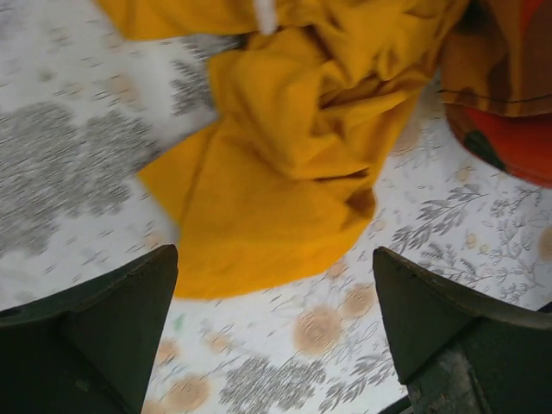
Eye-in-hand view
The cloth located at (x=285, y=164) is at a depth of 18.1 cm.
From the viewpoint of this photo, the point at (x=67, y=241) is 19.9 cm away.
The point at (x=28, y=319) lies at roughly 6.6 cm from the camera.
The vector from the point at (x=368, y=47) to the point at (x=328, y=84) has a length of 2.8 cm.
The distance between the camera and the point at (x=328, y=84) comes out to 19.0 cm.
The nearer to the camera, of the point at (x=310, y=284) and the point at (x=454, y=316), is the point at (x=454, y=316).
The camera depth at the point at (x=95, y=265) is 20.6 cm.
